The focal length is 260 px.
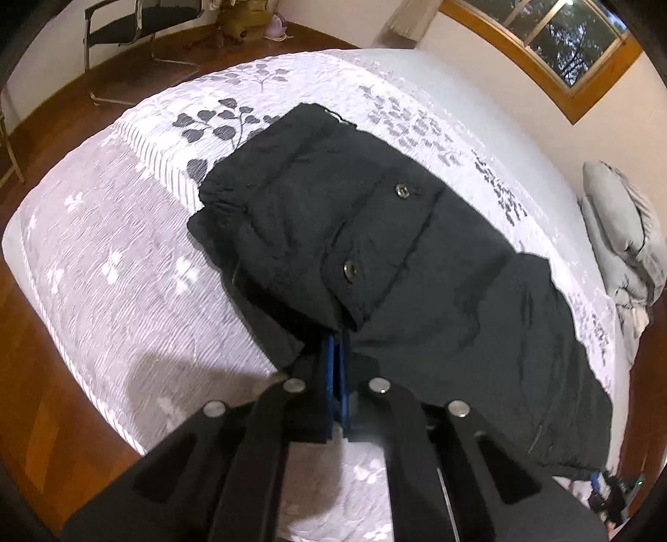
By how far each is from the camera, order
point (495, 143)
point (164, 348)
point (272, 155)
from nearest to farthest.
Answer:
1. point (164, 348)
2. point (272, 155)
3. point (495, 143)

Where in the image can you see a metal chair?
(138, 29)

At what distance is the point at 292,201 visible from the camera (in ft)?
0.44

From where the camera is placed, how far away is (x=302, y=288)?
4.79 inches

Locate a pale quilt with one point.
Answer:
[104, 271]

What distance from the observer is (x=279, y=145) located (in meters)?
0.15

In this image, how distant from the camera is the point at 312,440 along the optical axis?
6.4 cm

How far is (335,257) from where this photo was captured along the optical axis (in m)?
0.13

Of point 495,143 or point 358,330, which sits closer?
point 358,330

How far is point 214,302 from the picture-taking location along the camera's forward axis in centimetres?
13.9

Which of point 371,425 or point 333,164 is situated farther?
point 333,164

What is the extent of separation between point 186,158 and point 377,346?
0.19 m

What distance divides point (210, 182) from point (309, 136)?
76 mm

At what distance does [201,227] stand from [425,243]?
0.14 metres

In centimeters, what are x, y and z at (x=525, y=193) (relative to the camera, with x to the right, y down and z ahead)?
(53.1, -23.0, 55.3)

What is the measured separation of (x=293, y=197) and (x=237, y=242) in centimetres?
3.8

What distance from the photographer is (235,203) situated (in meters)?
0.13

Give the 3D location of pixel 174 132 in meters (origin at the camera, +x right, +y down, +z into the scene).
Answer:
(-0.142, -0.125, 0.166)

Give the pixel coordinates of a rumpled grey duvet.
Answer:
(625, 233)

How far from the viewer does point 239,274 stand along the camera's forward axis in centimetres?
12.7
